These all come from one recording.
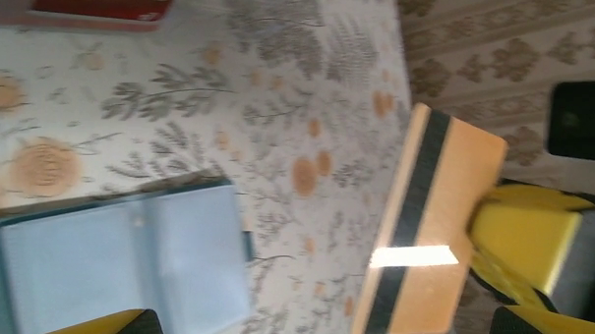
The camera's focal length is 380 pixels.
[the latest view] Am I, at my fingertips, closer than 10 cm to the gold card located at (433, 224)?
yep
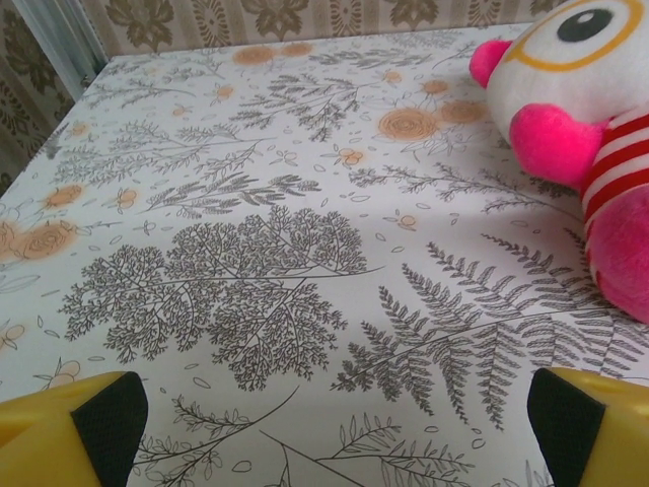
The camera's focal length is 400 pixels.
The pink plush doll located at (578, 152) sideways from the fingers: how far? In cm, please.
right: 10.6
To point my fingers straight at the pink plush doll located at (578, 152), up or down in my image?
up
